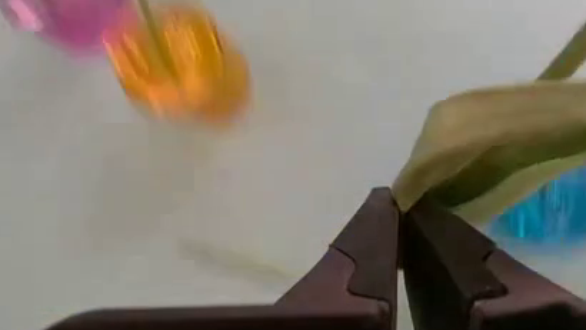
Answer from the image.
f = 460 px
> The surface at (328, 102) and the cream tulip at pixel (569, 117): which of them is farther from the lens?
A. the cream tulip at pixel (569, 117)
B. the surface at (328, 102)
B
